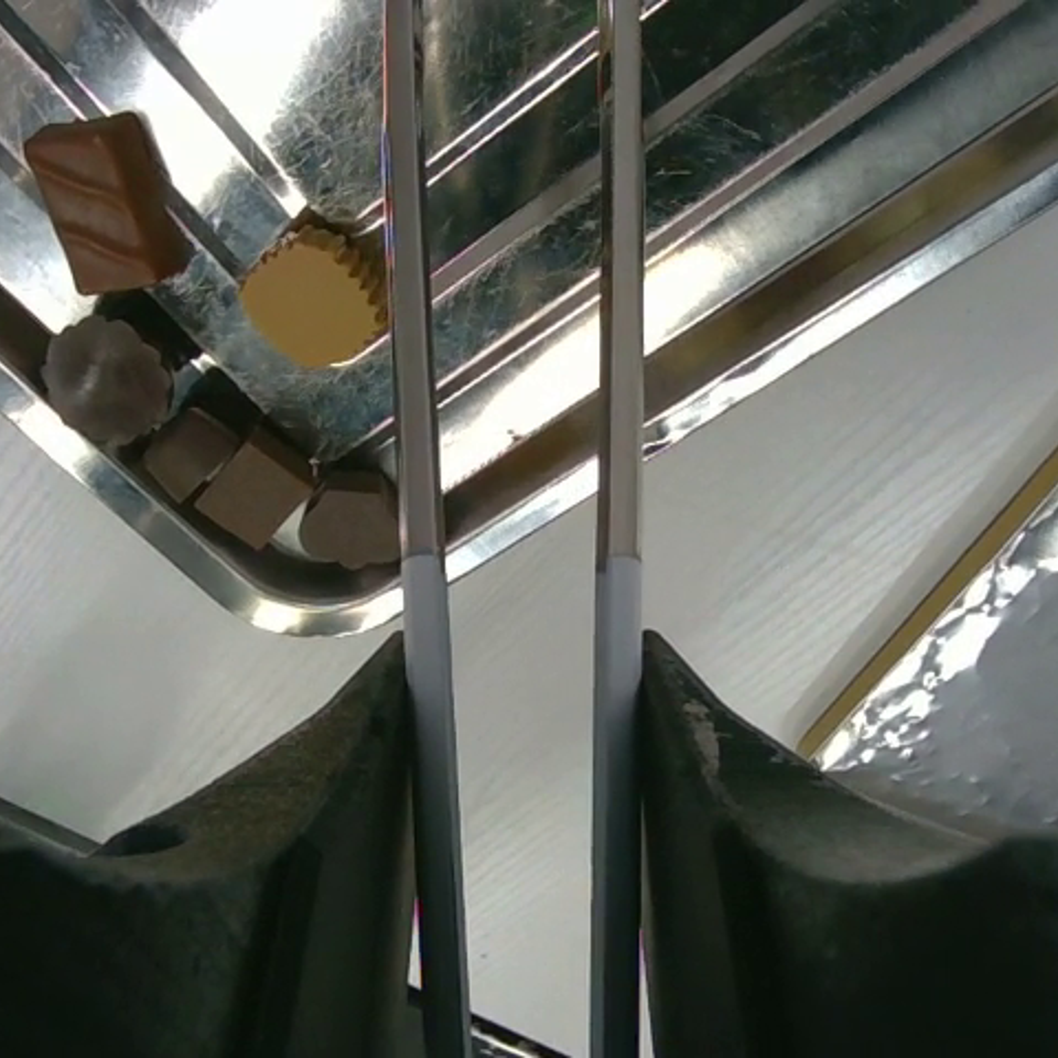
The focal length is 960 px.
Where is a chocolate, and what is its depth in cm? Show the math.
Location: (93, 159)
Endpoints: (53, 223), (166, 179)
Apparent size = √((166 − 53)² + (223 − 179)²) = 121 px
True size ≈ 2.5 cm
Depth = focal length × true size / apparent size = 960 × 2.5 / 121 = 19.8 cm
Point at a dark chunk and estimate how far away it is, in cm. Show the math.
Location: (254, 494)
Endpoints: (225, 529), (293, 448)
Apparent size = √((293 − 225)² + (529 − 448)²) = 106 px
True size ≈ 2.7 cm
Depth = focal length × true size / apparent size = 960 × 2.7 / 106 = 24.5 cm
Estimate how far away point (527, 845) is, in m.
0.334
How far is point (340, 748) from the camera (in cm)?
9.6
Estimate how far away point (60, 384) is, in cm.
21.2
